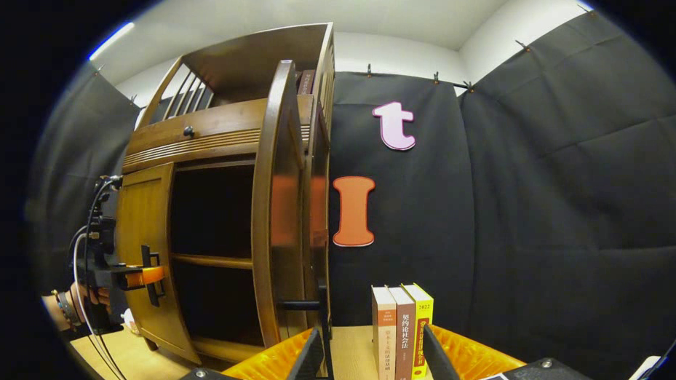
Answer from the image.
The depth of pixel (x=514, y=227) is 71.6 cm.
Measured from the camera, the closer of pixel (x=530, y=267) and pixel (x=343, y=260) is pixel (x=530, y=267).
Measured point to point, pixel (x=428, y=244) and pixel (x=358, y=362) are 62.0 cm apart.
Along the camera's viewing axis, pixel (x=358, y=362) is 52.3 cm out.
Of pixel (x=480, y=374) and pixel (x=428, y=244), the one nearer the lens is pixel (x=480, y=374).
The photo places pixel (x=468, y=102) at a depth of 108.1 cm.
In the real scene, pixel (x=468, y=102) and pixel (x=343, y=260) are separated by 116.4 cm, point to point.
